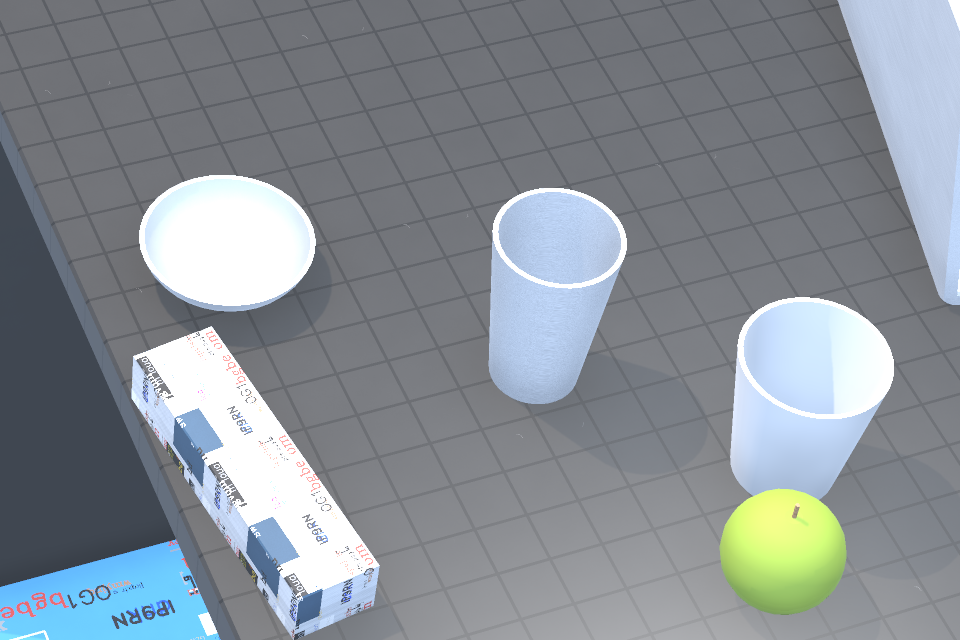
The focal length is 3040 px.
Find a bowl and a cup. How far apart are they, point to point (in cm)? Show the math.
Bowl: pixel (227, 242), depth ~ 175.5 cm
Cup: pixel (805, 376), depth ~ 169.0 cm
Offset across the image ~ 33.6 cm
Depth offset = 175.5 - 169.0 = 6.5 cm
Total distance = sqrt(offset across the image**2 + depth offset**2) = sqrt(33.6**2 + 6.5**2) = 34.2 cm
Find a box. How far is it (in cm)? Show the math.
Position in the image: (254, 483)
Edge pixels: (207, 511), (298, 450)
Span in pixels = sqrt((298 - 207)**2 + (511 - 450)**2) = 110 px
Physical span ~ 5.9 cm
Distance = focal length * physical span / span in pixels = 3040 * 5.9 / 110 = 163.1 cm
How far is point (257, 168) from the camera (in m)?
1.802
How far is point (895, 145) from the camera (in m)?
1.851
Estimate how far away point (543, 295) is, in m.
1.624
